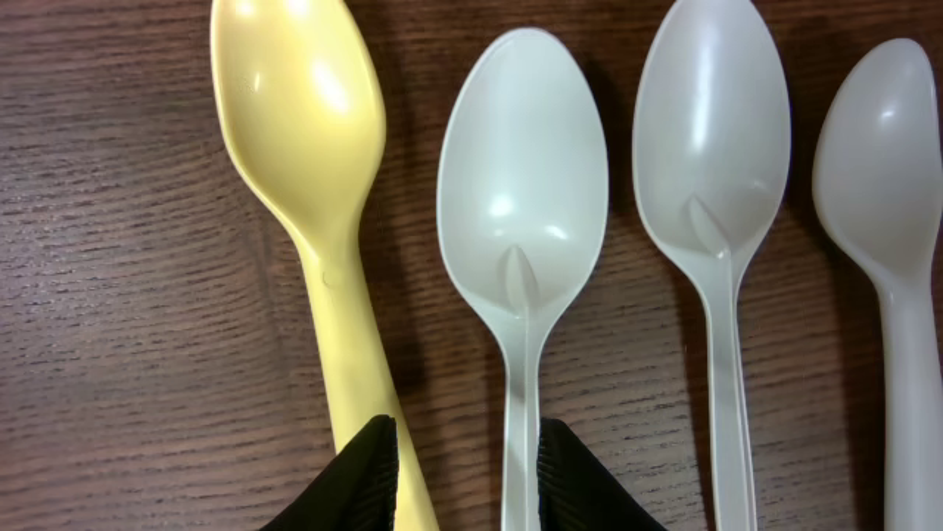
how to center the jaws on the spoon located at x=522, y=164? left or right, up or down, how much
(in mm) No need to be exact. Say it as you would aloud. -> right by twelve millimetres and up by forty-eight millimetres
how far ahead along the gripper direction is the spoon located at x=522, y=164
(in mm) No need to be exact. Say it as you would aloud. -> twenty-nine millimetres
